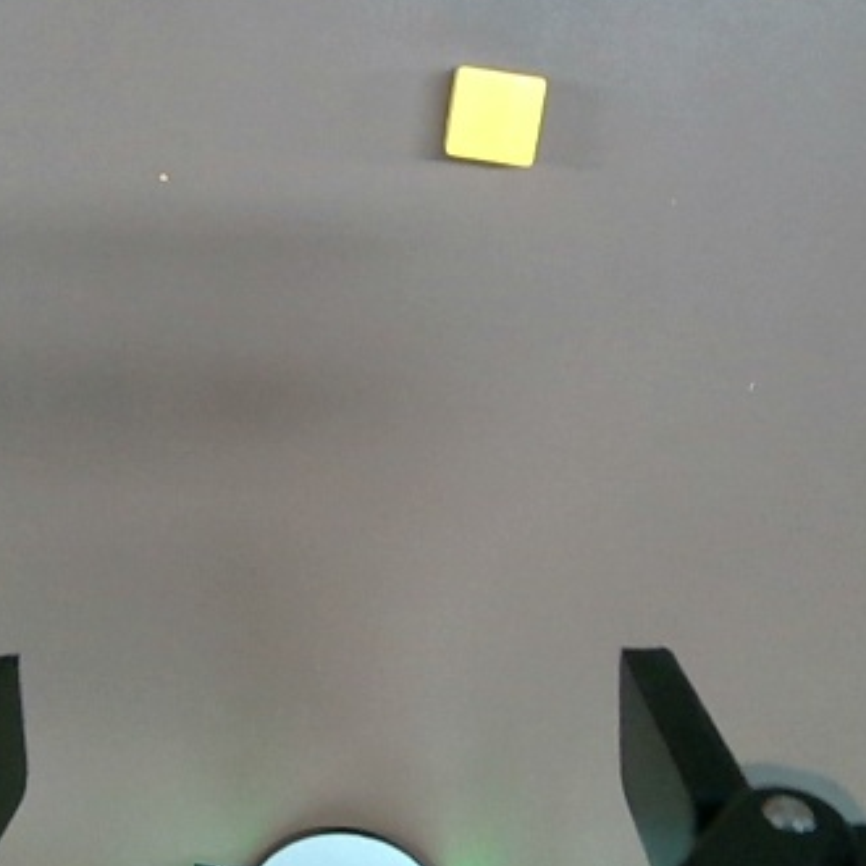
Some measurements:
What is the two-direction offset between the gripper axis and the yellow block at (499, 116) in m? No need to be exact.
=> Move 0.08 m to the right and 0.11 m up.
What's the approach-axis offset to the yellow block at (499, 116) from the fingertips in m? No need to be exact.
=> Roughly 0.42 m ahead of the tips.
